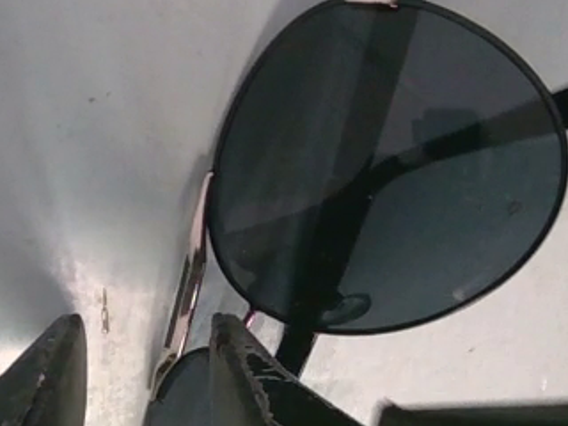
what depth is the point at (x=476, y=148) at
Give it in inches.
5.8 in.
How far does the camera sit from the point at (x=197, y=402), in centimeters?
17.3 cm.
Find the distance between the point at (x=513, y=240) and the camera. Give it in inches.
6.1 in.
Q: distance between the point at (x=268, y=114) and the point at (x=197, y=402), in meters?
0.071 m.
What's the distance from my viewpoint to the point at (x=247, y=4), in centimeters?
13.0 cm.
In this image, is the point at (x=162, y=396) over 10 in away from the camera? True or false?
False.
